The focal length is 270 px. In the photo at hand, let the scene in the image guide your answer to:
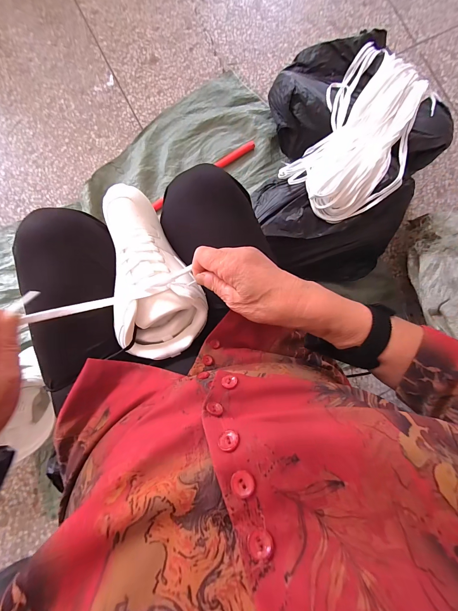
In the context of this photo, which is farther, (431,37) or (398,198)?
(431,37)

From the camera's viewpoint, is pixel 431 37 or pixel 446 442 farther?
pixel 431 37

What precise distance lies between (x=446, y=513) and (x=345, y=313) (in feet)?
0.538

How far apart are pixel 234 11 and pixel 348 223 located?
85.5 centimetres

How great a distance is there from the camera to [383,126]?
65.7 centimetres

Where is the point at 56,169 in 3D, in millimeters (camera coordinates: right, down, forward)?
(-525, -414, 823)

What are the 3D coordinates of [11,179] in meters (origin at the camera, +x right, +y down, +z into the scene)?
(-0.657, -0.381, 0.817)

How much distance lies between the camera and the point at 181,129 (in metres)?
0.840

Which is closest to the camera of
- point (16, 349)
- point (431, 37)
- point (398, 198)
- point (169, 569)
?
point (169, 569)

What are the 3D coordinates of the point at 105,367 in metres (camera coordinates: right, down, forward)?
(-0.146, 0.073, 0.320)

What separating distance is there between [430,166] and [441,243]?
40.2 centimetres

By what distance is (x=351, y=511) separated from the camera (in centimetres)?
13.8

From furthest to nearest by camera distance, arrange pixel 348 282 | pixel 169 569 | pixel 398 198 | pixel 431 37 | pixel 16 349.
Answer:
pixel 431 37, pixel 348 282, pixel 398 198, pixel 16 349, pixel 169 569

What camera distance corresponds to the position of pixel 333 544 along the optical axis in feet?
0.433

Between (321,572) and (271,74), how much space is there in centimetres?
115.9

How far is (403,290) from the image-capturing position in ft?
2.854

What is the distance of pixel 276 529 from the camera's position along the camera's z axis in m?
0.137

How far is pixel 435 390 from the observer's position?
250mm

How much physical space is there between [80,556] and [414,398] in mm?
298

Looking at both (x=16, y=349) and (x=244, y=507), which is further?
(x=16, y=349)

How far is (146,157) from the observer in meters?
0.828

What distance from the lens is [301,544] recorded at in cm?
13.3

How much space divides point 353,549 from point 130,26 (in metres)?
1.307
